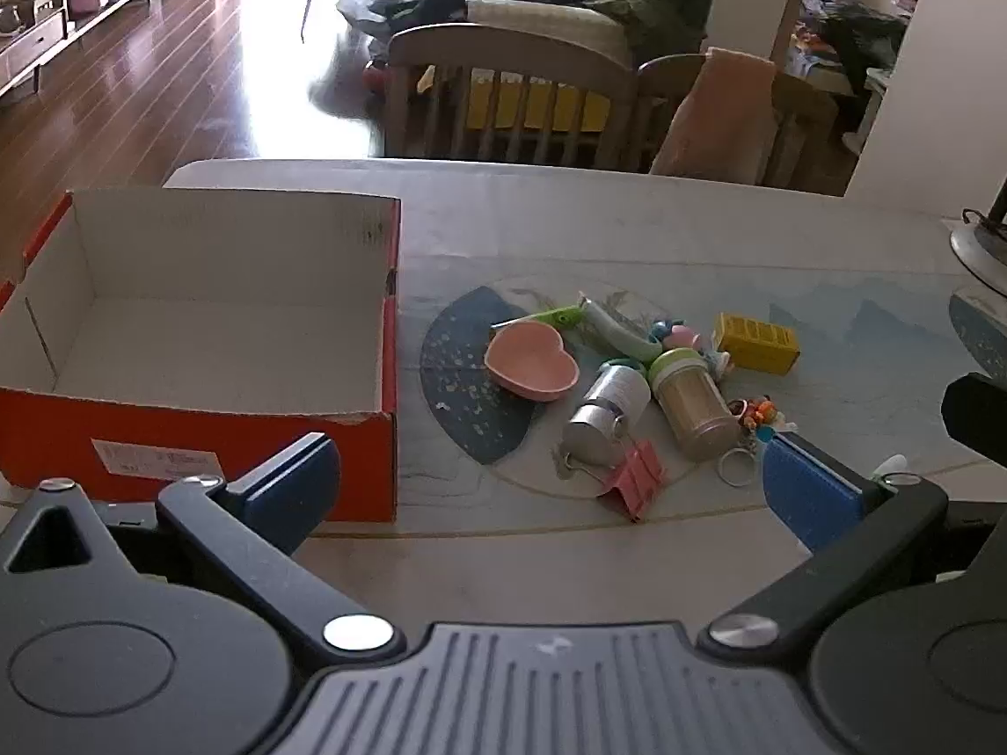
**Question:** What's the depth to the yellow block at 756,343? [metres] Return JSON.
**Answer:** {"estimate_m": 0.562}

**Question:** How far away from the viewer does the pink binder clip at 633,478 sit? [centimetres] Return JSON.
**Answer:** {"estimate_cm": 43.7}

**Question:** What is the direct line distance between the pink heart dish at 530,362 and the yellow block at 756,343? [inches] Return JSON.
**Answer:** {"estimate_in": 8.0}

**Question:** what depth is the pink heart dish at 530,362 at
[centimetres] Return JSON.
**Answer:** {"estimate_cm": 51.4}

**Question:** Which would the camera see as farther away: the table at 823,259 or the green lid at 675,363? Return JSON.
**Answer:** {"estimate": "table"}

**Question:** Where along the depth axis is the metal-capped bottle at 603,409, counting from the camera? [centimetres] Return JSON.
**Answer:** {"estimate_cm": 45.8}

